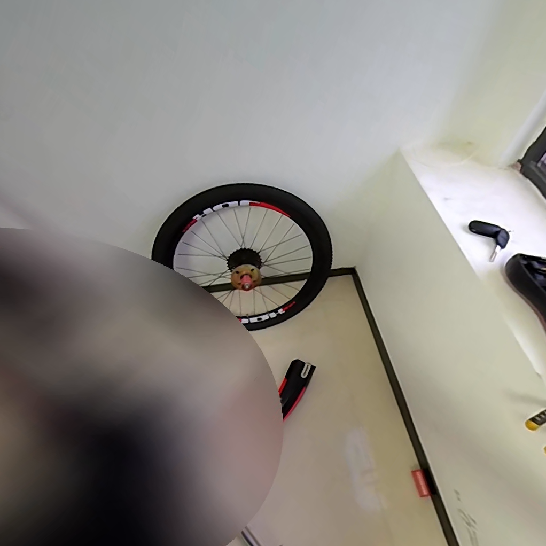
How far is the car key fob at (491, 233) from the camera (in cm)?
66.2
